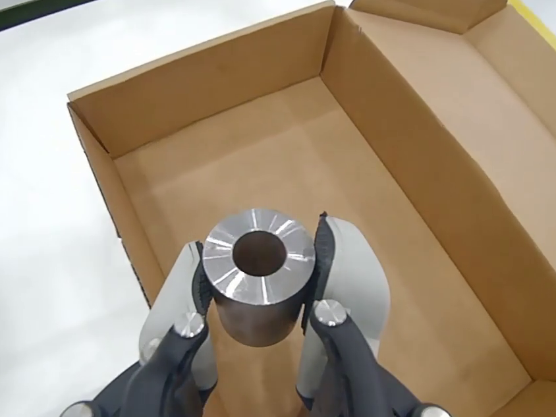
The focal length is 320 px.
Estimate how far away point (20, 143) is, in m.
0.261
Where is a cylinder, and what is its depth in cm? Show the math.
Location: (268, 307)
Opposite edges: (213, 292), (314, 259)
Apparent size = √((314 - 213)² + (292 - 259)²) = 106 px
Physical size ≈ 3.7 cm
Distance from the camera = focal length · physical size / apparent size = 320 · 3.7 / 106 = 11.2 cm
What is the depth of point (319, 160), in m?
0.261
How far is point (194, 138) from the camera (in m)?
0.261
